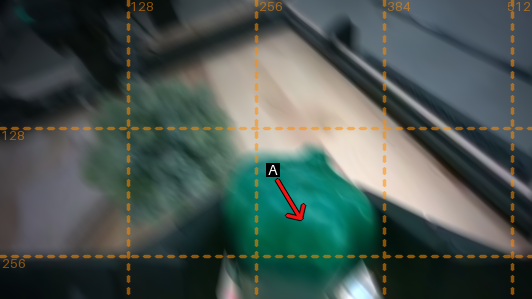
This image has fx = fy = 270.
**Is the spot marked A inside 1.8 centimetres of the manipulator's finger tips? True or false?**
False

